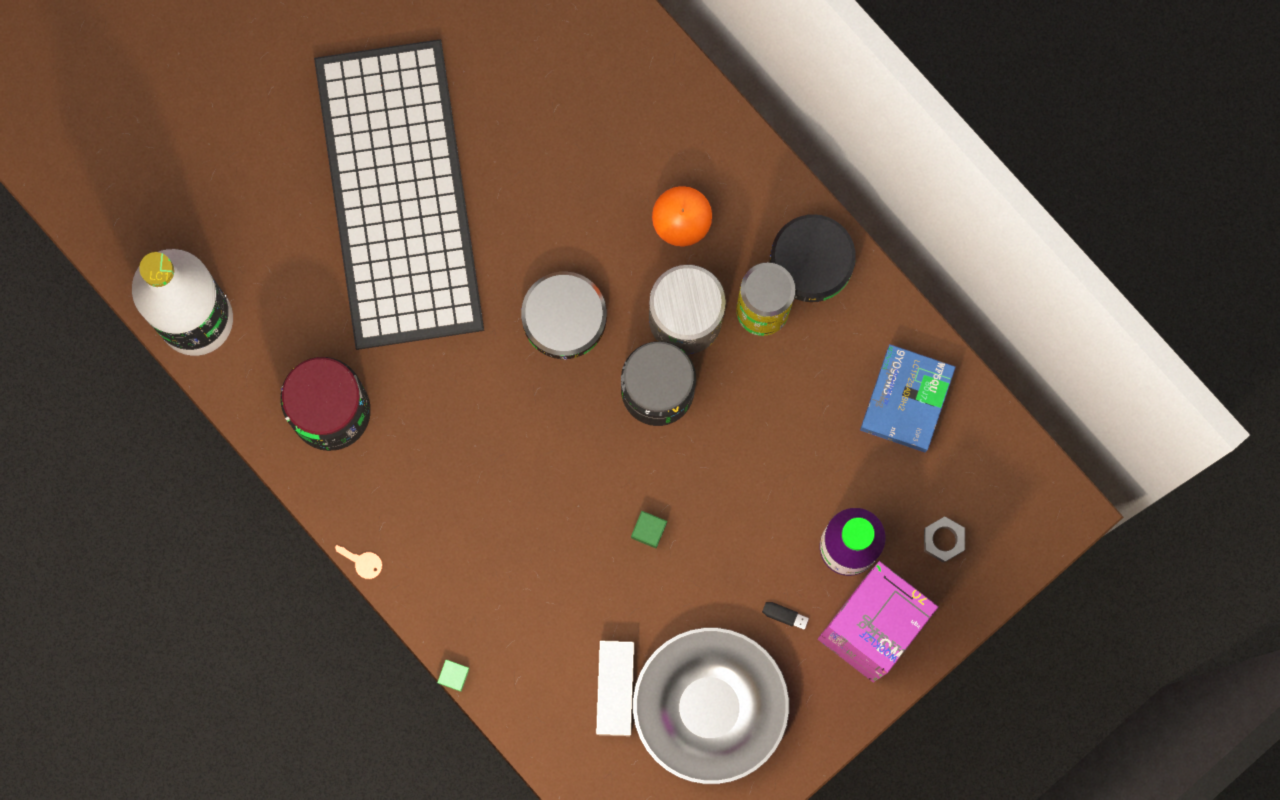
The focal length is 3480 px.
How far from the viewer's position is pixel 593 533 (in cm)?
347.9

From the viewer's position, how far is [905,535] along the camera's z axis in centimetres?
348.1

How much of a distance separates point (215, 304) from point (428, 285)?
0.783 ft

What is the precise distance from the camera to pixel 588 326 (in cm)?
347.1

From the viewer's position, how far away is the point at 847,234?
11.440 ft

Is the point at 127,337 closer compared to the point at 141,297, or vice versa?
the point at 141,297

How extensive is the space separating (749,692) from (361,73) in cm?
73.6

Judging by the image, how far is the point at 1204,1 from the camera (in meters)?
4.21

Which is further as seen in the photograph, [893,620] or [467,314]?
[467,314]

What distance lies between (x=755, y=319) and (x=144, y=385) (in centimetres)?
101.8

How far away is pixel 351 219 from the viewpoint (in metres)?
3.50

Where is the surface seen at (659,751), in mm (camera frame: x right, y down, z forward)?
(19, 345, 3420)

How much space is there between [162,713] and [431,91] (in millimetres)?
957

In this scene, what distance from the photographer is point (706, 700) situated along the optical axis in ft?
11.33

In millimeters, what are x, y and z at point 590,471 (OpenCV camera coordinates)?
(-50, 72, 3488)

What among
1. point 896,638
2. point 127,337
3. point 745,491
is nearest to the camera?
point 896,638

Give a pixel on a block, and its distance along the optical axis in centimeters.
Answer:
[615, 688], 341.9 centimeters

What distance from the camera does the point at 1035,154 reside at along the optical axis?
4.19 metres
